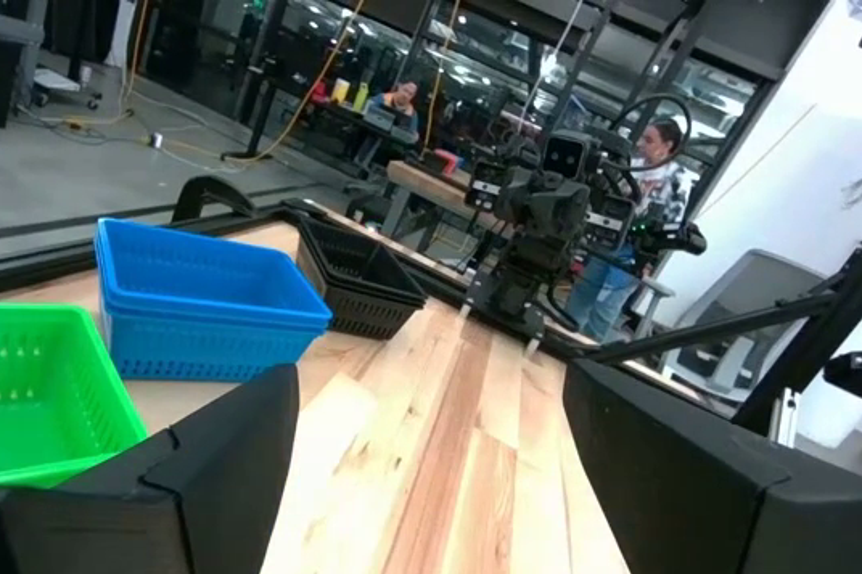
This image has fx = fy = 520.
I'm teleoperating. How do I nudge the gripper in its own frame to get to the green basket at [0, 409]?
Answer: 224 millimetres left, 103 millimetres down, 151 millimetres forward
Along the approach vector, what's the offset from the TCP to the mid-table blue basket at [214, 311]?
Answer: About 216 millimetres
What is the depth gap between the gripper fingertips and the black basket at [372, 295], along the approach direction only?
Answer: About 388 millimetres
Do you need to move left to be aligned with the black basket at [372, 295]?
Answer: Yes
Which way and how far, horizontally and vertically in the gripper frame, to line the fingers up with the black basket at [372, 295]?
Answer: 22 millimetres left, 121 millimetres down
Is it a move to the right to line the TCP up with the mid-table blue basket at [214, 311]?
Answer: No
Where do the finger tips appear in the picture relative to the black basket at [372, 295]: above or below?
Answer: Below
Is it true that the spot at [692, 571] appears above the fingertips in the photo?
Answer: No
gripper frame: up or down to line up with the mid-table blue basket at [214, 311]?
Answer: Down
